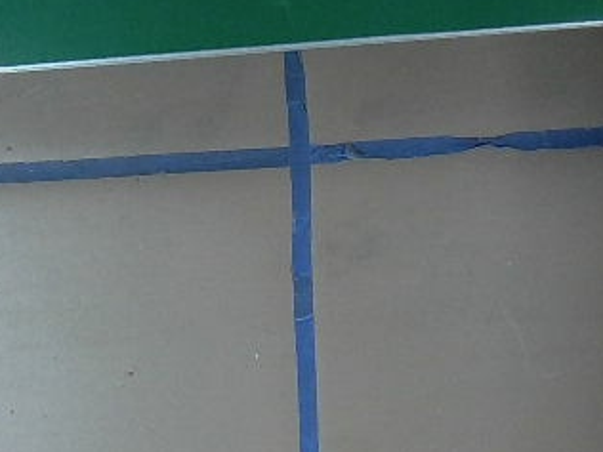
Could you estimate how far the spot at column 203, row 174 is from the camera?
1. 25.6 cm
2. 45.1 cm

2

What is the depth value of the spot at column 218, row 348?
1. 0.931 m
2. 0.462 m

2

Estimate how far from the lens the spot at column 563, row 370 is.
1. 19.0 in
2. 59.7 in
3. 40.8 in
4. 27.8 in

1

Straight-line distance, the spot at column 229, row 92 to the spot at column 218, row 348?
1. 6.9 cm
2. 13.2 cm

2

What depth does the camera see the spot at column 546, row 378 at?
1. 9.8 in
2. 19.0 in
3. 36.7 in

2

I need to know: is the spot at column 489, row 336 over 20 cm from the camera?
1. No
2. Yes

2

